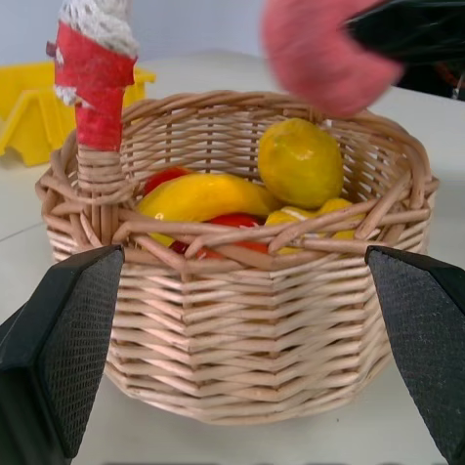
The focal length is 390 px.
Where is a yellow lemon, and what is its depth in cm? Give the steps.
Position in the image: (301, 162)
Edges: (300, 119), (300, 207)
Span in the image = 207 - 119 = 88 px
Actual span ≈ 5.5 cm
Distance from the camera = focal length · actual span / span in the image = 390 · 5.5 / 88 = 24.4 cm
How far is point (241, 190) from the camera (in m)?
0.248
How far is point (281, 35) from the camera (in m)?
0.144
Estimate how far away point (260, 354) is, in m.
0.152
